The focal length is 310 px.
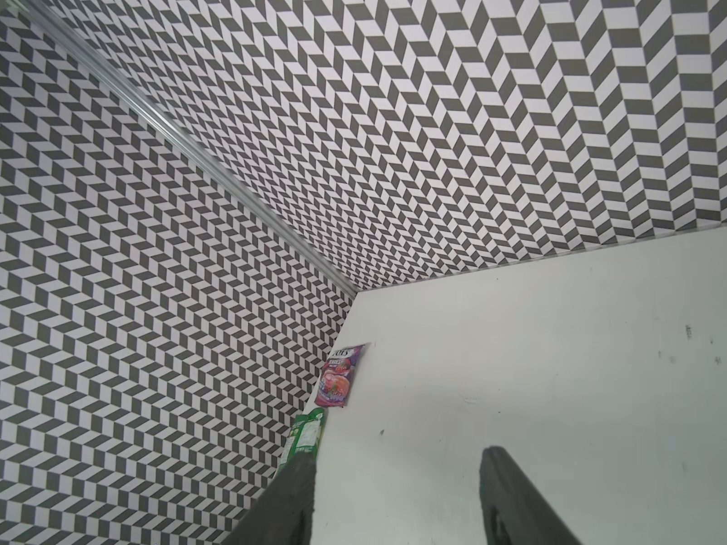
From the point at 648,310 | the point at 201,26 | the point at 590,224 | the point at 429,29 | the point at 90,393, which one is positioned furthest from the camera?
the point at 90,393

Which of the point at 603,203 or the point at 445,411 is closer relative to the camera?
the point at 603,203

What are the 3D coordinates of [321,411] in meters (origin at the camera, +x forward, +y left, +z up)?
(0.741, 0.100, -0.322)

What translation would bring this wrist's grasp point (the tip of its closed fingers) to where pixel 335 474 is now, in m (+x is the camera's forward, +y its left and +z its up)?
(0.508, 0.062, -0.326)

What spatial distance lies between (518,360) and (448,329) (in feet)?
0.531

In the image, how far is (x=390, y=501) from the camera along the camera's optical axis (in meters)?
0.487

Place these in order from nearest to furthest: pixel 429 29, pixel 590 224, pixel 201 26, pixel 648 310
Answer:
pixel 429 29
pixel 648 310
pixel 590 224
pixel 201 26

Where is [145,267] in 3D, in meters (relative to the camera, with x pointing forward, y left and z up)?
(0.693, 0.474, 0.007)

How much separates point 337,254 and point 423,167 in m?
0.422

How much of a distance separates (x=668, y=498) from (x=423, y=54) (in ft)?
1.759

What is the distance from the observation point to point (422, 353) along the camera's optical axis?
2.066 feet

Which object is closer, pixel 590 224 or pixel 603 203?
pixel 603 203

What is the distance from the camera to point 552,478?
1.179 feet

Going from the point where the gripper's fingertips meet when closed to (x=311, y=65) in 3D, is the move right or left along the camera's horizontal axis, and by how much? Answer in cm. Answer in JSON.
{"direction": "left", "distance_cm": 8.2}

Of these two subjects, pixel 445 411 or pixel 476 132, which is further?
pixel 445 411

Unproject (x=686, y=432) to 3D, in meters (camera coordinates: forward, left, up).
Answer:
(0.302, -0.351, -0.162)

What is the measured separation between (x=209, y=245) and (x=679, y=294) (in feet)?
2.958

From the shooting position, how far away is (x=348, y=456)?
0.602 meters

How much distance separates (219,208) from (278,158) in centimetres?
24.1

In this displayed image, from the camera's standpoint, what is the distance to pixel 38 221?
0.599 m

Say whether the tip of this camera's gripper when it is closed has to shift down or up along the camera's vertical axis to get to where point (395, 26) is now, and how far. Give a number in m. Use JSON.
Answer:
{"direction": "up", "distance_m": 0.331}

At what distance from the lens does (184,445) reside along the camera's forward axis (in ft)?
2.251

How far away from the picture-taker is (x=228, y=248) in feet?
2.669

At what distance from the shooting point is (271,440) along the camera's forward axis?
80.7 cm

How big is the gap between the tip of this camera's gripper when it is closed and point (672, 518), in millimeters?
393

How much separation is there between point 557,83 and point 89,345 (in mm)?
867

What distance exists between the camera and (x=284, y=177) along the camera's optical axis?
726mm
